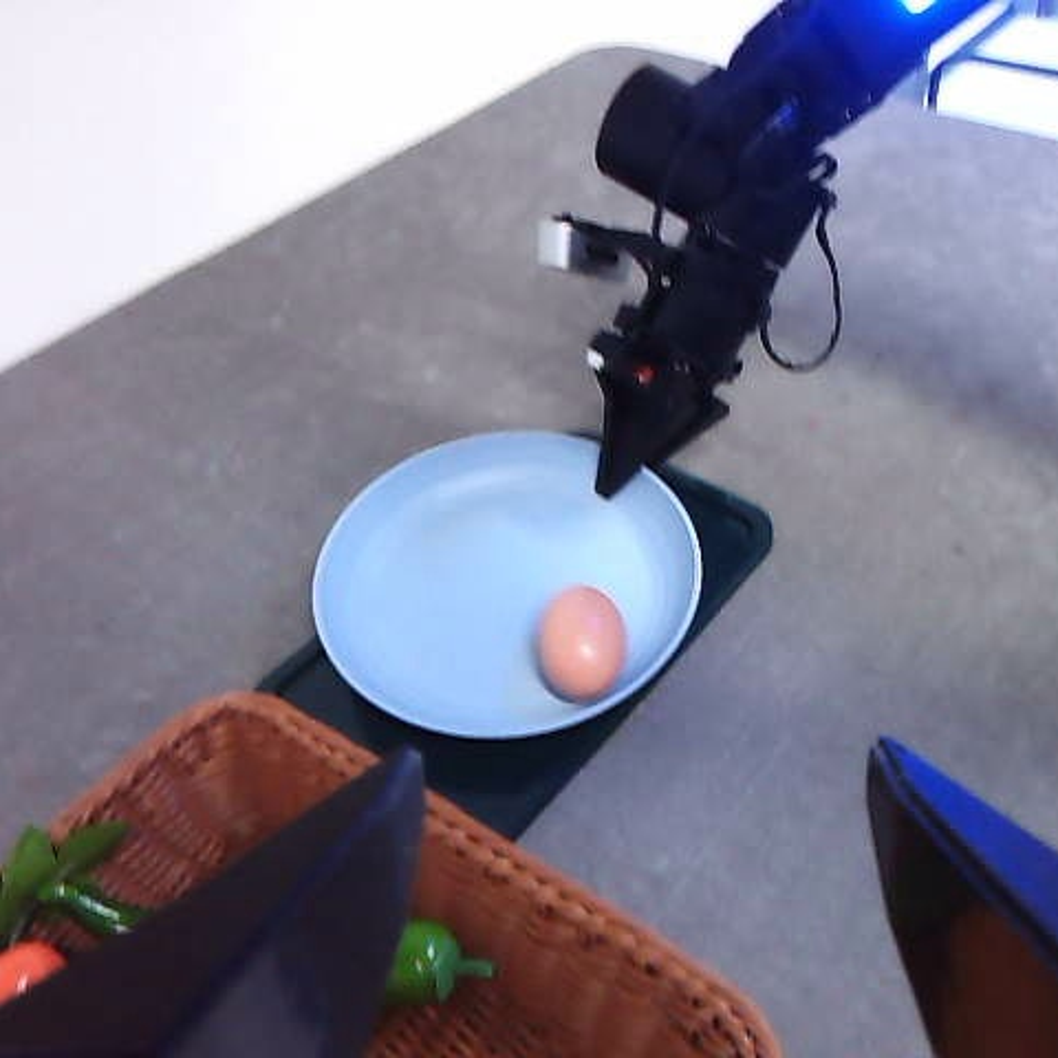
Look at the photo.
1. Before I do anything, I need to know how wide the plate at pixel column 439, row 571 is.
I'd put it at 20.4cm.
